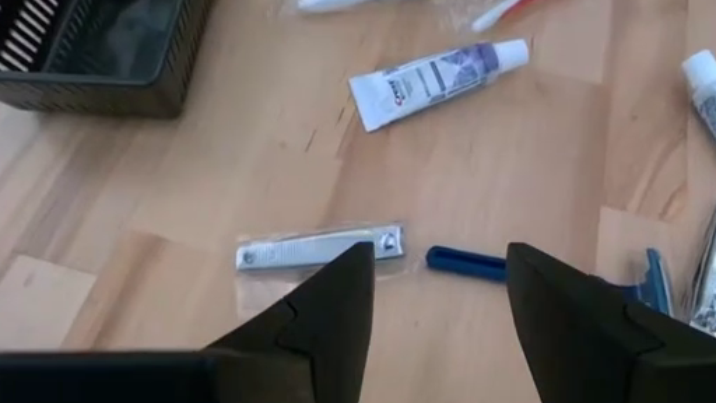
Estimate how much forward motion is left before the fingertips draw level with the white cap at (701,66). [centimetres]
17.0
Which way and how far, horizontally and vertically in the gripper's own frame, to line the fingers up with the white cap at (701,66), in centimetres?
16.1 to the right, 3.3 up
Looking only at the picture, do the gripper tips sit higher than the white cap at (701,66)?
no
